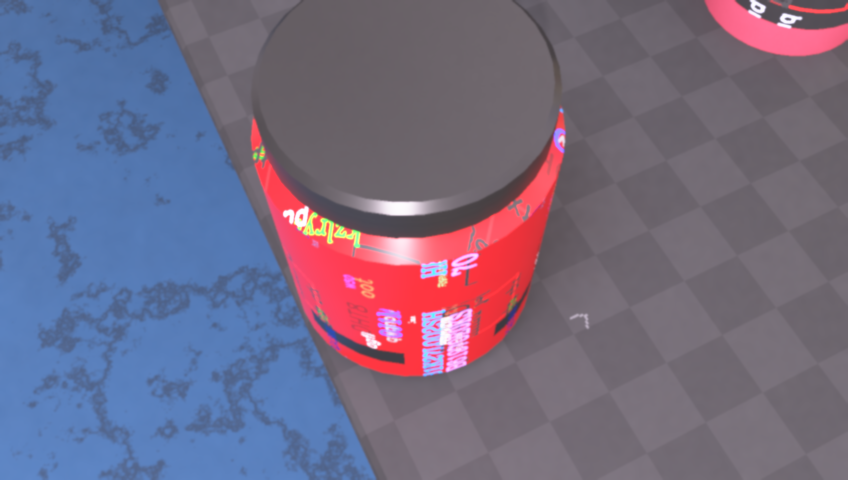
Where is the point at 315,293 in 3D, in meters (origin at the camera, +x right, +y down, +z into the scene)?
(-0.031, 0.015, 0.237)

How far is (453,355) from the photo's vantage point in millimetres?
258

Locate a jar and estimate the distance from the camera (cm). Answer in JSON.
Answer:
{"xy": [409, 170], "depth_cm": 18.6}

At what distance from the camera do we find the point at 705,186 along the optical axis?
308mm

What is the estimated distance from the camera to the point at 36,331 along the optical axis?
1063 millimetres

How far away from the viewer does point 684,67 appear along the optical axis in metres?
0.33

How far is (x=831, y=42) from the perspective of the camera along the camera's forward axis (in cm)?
33.3

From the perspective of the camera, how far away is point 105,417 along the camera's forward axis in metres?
1.01

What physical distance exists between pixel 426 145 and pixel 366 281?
0.131 feet

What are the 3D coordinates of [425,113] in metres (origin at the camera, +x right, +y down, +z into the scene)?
(0.000, -0.029, 0.193)

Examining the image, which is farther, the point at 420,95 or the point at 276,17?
the point at 276,17

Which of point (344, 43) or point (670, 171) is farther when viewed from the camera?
point (670, 171)

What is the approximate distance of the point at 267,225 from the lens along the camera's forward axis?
302mm

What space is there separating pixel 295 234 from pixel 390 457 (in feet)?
0.30

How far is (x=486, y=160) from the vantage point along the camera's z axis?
0.19 meters

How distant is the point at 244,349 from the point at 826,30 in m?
0.85

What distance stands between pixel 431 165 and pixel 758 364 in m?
0.15

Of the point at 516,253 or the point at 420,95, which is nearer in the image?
the point at 420,95
